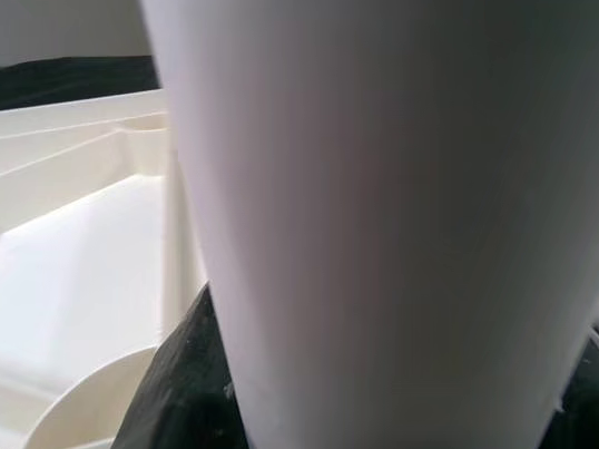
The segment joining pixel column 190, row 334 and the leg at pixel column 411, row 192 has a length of 3.9 centimeters.
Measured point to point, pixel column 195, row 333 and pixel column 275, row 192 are 2.9 centimeters apart.
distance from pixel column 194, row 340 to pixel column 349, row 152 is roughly 3.7 centimeters
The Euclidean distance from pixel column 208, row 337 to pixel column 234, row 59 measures 3.9 centimeters.
